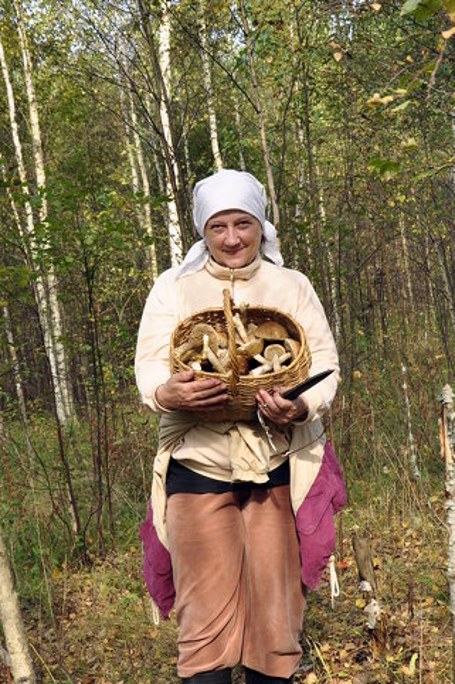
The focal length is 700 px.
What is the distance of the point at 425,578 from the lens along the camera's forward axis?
3791mm

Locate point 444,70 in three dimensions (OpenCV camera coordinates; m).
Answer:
(2.09, -2.62, 6.96)

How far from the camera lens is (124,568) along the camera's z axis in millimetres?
4871

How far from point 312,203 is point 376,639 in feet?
10.5

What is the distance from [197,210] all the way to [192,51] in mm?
7922

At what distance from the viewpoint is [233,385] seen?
85.3 inches

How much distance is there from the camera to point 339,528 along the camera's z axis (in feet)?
14.9

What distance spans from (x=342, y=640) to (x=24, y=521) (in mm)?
2960

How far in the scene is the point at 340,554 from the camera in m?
4.52

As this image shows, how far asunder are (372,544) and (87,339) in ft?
9.54

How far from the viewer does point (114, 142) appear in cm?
1431

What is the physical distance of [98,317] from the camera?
5.42m

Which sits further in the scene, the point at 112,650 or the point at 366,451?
the point at 366,451

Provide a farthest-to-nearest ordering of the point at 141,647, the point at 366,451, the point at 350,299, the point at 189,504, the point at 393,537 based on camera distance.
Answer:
the point at 350,299, the point at 366,451, the point at 393,537, the point at 141,647, the point at 189,504

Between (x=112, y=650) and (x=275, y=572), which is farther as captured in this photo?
(x=112, y=650)

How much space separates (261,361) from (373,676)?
1.69 metres

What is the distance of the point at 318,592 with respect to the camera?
4.04 metres

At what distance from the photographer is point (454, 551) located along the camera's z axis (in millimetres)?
1920

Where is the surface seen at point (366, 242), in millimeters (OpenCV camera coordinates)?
(1719, -1220, 8791)

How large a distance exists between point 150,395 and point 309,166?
3248 mm

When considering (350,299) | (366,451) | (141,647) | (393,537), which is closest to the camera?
(141,647)

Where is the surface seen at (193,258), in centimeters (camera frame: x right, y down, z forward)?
(-12, -30, 256)

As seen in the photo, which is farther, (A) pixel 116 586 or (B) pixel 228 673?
(A) pixel 116 586
